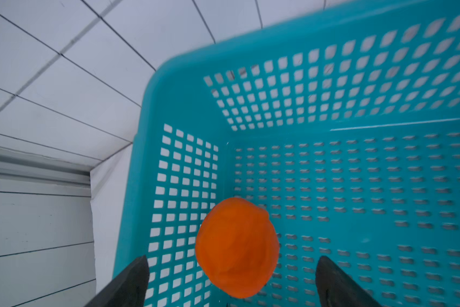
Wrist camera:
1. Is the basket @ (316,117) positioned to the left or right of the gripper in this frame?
right
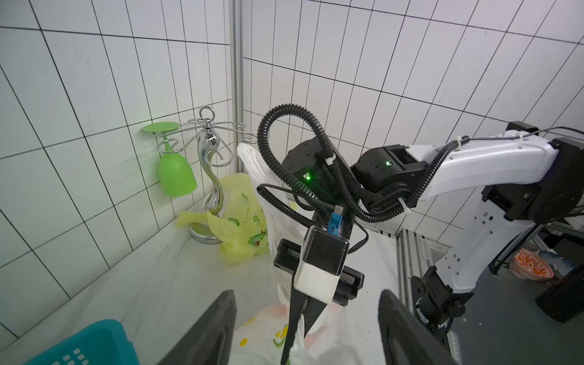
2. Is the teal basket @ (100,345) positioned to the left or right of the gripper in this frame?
left
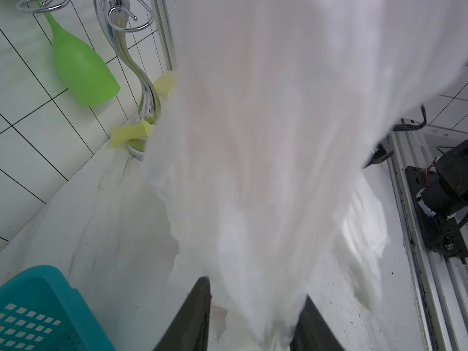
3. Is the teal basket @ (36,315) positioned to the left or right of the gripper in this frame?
left
